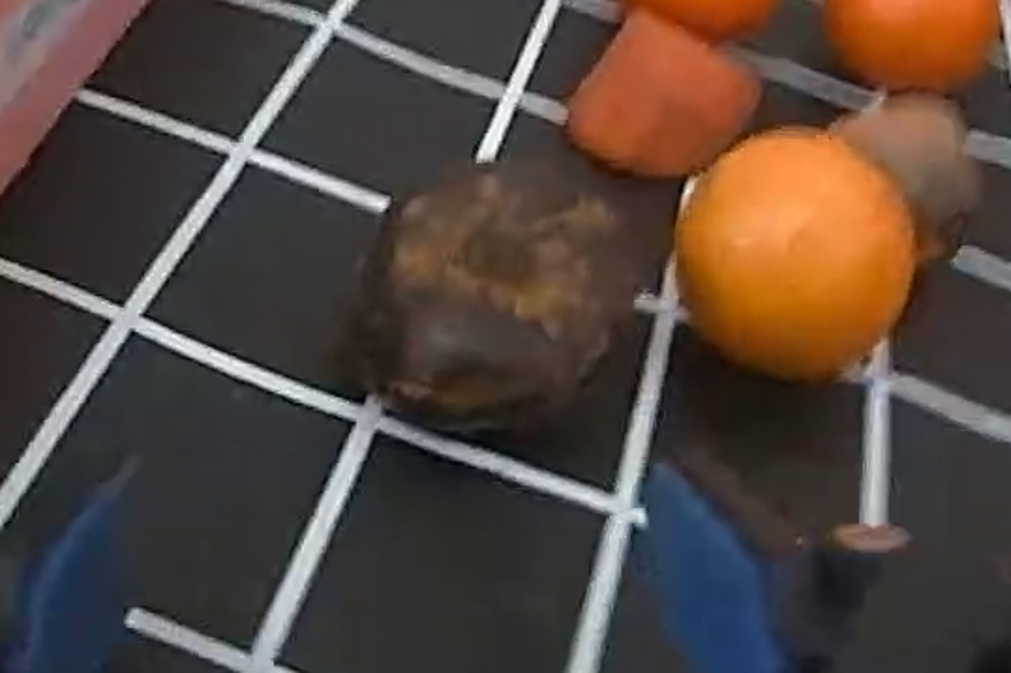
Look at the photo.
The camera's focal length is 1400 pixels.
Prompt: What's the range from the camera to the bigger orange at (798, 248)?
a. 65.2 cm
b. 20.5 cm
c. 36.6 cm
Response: b

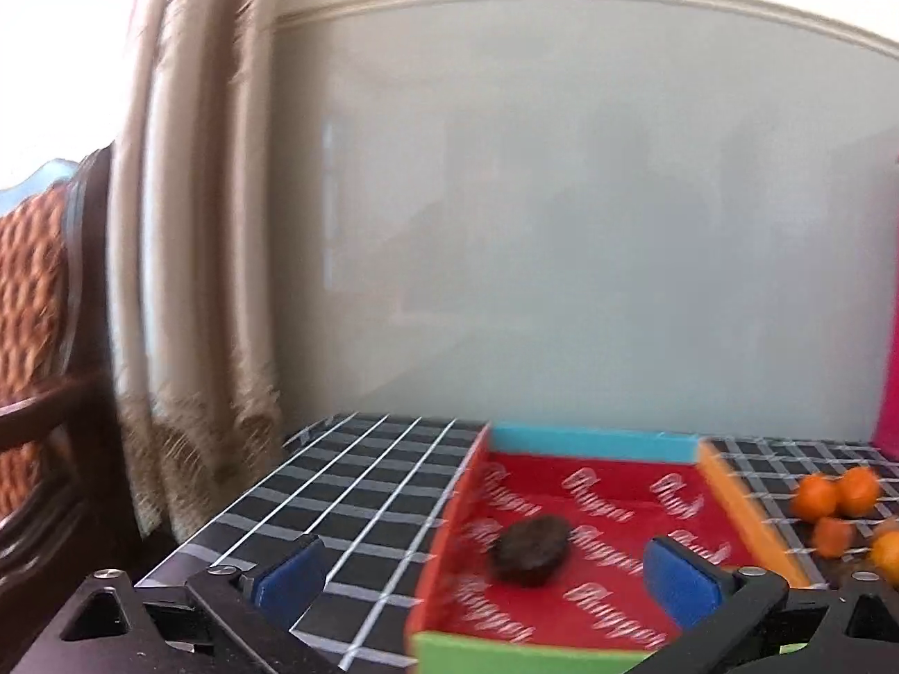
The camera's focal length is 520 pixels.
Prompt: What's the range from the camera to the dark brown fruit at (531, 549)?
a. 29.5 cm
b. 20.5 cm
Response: a

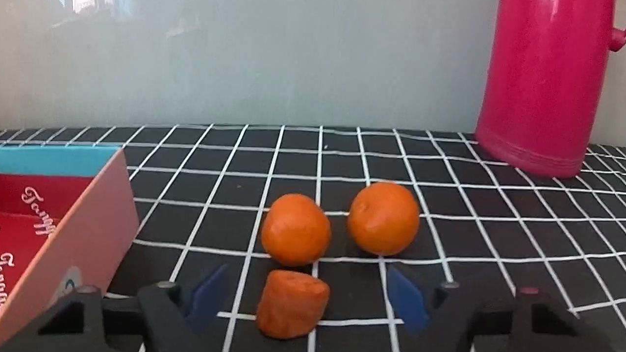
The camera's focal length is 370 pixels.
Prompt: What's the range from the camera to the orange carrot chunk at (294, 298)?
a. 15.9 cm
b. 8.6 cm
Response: a

